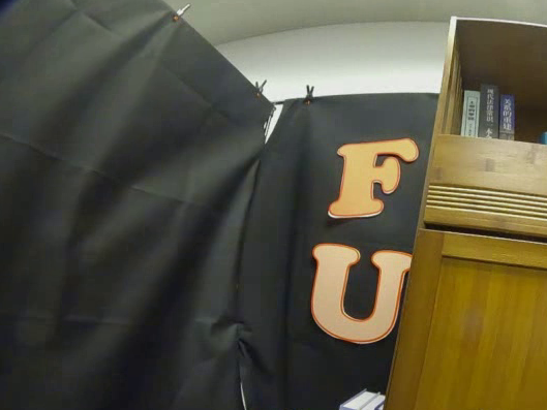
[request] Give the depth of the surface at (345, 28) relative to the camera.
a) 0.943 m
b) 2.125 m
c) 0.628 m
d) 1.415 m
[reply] b) 2.125 m
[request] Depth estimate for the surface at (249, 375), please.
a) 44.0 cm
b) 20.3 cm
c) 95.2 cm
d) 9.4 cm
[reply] c) 95.2 cm
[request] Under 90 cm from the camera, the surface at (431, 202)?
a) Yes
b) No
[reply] a) Yes
